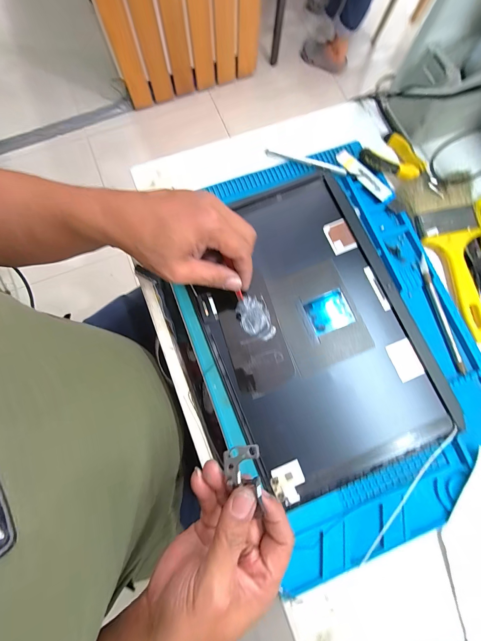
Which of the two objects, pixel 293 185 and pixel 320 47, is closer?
pixel 293 185

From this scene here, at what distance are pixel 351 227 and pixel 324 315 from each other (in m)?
0.127

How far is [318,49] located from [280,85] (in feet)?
0.711

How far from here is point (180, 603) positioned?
0.196 metres

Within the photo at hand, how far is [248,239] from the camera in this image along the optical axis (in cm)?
27.7

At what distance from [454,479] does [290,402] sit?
201mm

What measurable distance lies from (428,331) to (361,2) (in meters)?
1.563

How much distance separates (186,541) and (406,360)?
30.0 cm

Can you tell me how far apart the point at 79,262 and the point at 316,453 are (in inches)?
45.31

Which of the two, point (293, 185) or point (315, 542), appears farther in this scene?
point (293, 185)

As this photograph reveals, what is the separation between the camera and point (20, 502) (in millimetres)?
180

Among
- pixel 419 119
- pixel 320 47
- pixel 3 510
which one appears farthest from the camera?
pixel 320 47

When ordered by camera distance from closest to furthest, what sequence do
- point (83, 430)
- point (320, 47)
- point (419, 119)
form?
1. point (83, 430)
2. point (419, 119)
3. point (320, 47)

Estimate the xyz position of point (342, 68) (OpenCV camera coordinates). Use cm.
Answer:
(50.6, -124.7, 138.2)

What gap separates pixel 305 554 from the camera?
0.293 m

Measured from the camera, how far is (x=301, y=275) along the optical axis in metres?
0.354

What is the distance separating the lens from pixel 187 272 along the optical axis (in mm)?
264

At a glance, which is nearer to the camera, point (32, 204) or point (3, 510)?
point (3, 510)

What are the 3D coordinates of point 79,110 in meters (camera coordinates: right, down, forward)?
(-0.819, -1.065, 1.419)

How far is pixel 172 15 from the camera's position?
112.7cm

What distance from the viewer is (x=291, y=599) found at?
0.926 feet

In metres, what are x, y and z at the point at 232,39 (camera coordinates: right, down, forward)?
(-0.036, -1.227, 1.220)

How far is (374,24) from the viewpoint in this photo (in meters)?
1.293
